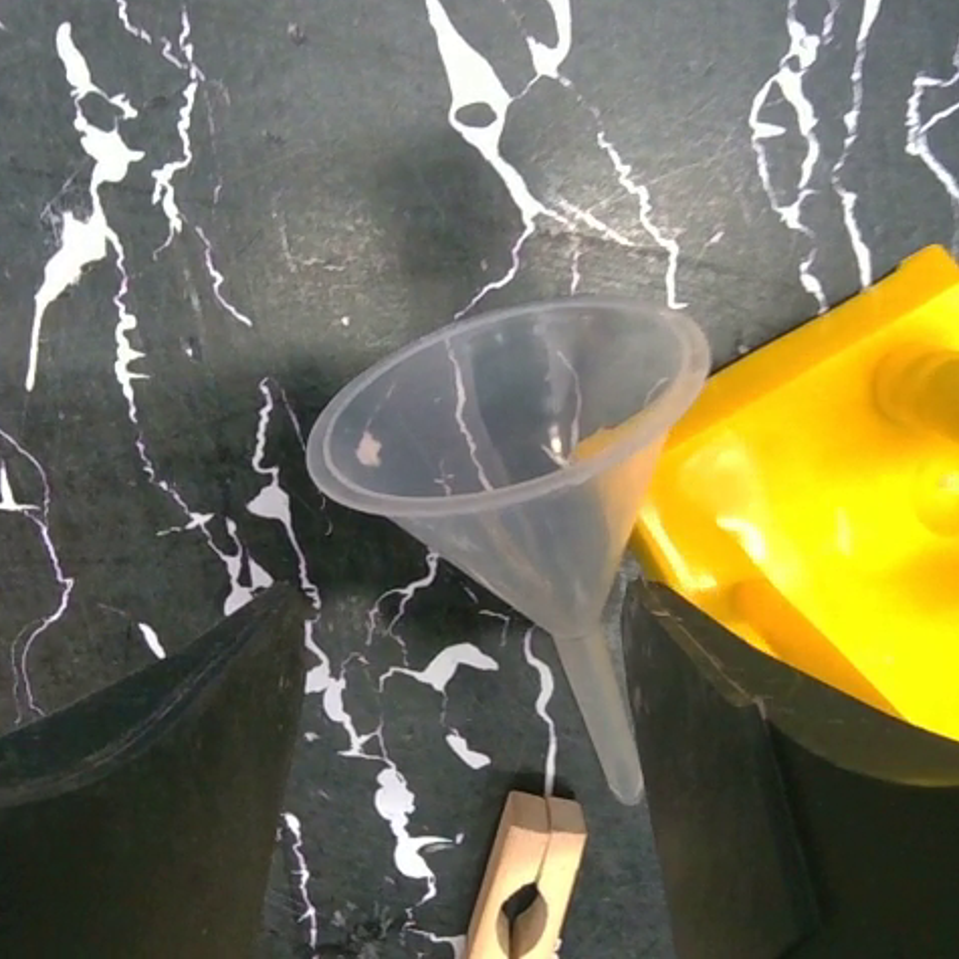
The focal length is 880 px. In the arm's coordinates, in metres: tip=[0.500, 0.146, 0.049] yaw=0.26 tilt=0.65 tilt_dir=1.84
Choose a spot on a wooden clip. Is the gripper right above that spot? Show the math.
Wooden clip: at (542, 828)
Where the gripper would land: (435, 541)
Gap right in the image ≈ 0.022 m
Gap up in the image ≈ -0.059 m
Image right, in the arm's axes = (cos(yaw), sin(yaw)) = (cos(0.26), sin(0.26)) = (0.966, 0.257)
Image up, in the arm's axes = (-sin(yaw), cos(yaw)) = (-0.257, 0.966)
Move = gap right × image right + gap up × image up = 0.022 × (0.966, 0.257) + (-0.059) × (-0.257, 0.966) = (0.036, -0.051) m
New position = tip + move = (0.500, 0.146) + (0.036, -0.051) = (0.536, 0.095) m
Distance to move = √(0.036² + (-0.051)²) = 0.062 m
Lined up (within 0.02 m)? 0.062 ≥ 0.02, so no
